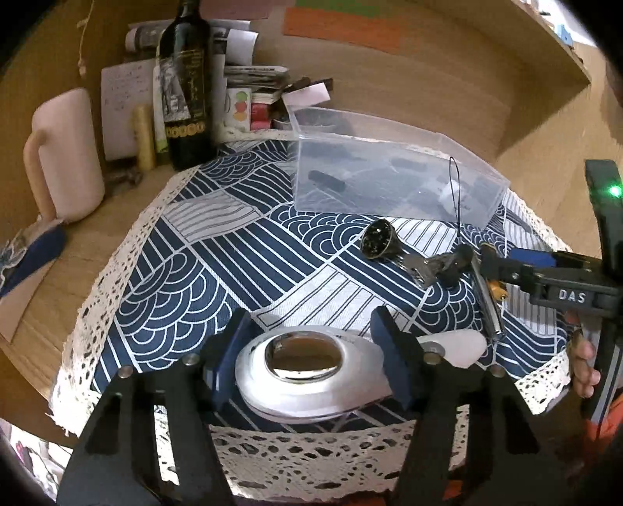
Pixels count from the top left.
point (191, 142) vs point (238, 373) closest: Point (238, 373)
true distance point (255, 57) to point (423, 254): 42 centimetres
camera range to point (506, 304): 16 centimetres
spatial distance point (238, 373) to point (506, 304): 22 centimetres
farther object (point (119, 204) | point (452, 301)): Point (119, 204)
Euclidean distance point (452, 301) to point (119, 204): 35 centimetres
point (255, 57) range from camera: 32 centimetres
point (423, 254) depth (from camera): 20 centimetres
